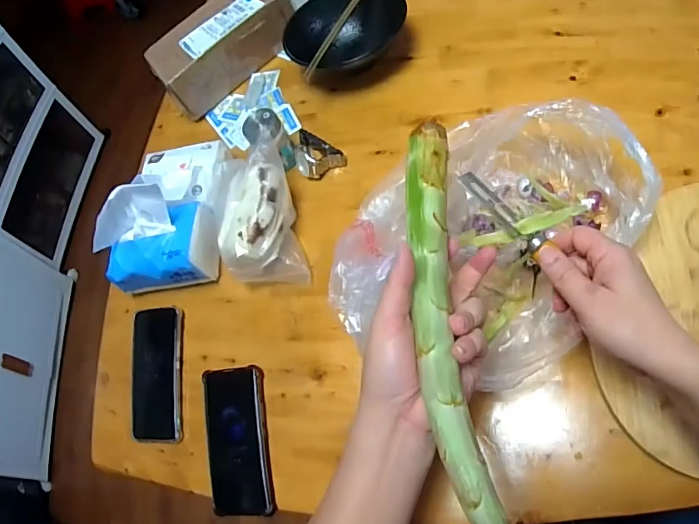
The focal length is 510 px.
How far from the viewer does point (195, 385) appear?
1.934ft

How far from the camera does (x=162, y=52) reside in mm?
716

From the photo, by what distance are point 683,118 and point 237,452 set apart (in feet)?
2.16

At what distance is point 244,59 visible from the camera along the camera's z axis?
2.402 ft

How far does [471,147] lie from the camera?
0.52 meters

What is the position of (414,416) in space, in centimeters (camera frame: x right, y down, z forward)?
(4.3, 10.9, 34.8)

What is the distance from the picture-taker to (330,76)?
2.283 feet

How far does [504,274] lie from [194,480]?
1.387ft

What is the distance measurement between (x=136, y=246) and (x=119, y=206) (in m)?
0.05

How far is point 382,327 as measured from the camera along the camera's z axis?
1.145ft

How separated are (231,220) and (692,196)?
519 mm

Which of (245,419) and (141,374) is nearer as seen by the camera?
(245,419)

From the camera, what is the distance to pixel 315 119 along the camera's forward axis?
2.224 ft

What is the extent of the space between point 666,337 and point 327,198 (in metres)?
0.42

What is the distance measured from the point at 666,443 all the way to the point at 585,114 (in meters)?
0.33

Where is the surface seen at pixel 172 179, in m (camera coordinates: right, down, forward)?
(-0.235, -0.102, 0.637)

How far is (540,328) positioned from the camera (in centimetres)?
45.9

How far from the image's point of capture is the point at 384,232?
1.806 feet

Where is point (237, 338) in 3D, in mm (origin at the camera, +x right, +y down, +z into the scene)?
(-133, 89, 590)
